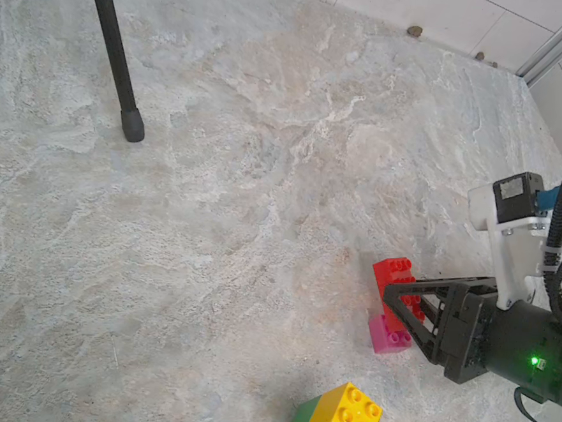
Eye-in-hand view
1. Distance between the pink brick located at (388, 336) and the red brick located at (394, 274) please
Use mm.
60 millimeters
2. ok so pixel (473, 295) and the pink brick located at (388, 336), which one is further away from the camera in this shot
The pink brick located at (388, 336)
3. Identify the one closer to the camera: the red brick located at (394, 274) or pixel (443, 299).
Pixel (443, 299)
